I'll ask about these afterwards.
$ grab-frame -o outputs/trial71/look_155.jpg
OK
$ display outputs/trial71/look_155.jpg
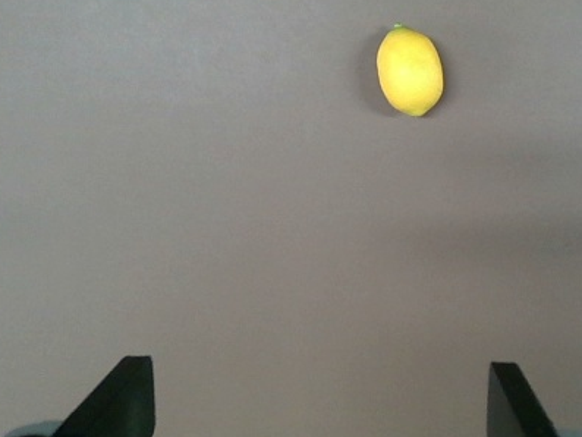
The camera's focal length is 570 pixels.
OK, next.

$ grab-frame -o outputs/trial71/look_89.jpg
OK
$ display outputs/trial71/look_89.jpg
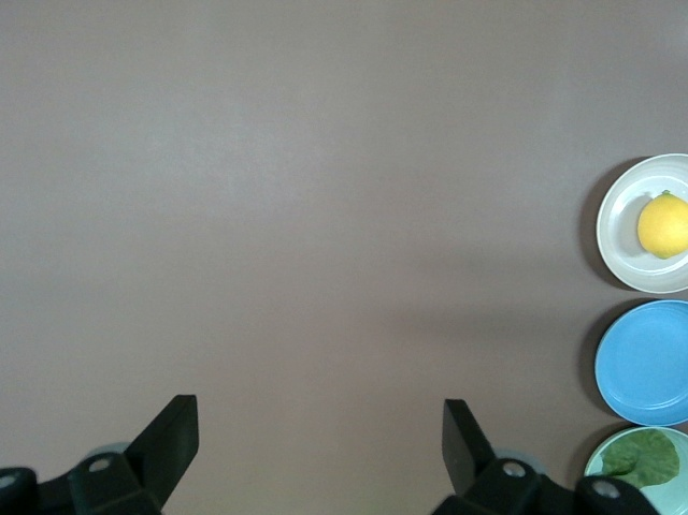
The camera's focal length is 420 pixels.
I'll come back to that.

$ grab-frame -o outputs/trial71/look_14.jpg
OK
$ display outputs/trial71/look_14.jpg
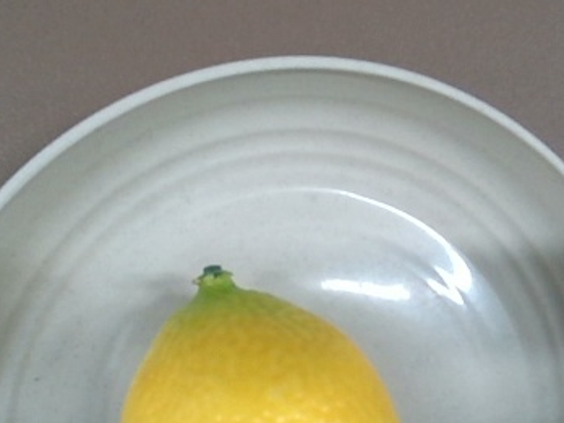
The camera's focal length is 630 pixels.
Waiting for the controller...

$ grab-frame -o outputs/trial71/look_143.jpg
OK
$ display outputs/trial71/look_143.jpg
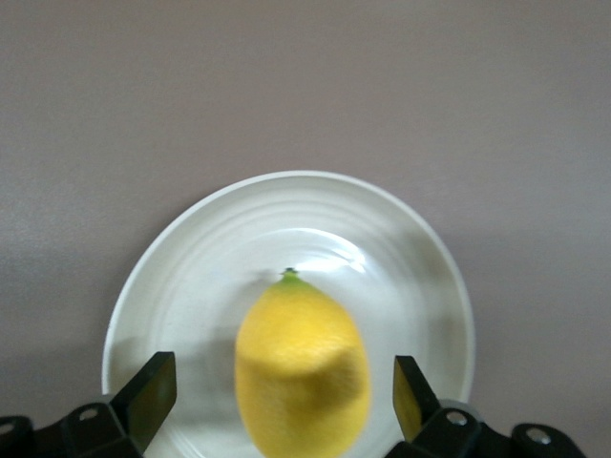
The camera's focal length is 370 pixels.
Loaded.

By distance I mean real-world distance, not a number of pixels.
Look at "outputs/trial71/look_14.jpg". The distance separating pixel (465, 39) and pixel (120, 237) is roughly 4.6 in.
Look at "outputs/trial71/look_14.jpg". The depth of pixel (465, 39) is 7.6 in.
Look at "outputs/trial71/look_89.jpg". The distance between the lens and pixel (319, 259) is 24.8 in.
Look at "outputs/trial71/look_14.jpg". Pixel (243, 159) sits 6.4 in from the camera.
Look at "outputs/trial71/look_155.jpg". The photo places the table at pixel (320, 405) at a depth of 26.9 in.
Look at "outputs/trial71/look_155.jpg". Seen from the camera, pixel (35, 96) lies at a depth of 25.3 in.
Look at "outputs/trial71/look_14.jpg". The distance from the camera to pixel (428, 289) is 6.8 in.
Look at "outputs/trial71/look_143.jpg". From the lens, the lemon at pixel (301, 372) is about 6.0 in away.
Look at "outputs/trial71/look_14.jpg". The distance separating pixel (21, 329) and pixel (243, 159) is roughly 2.7 in.
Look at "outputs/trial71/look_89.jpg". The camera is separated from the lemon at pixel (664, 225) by 21.8 in.
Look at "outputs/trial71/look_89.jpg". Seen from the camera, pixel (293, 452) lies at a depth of 26.5 in.
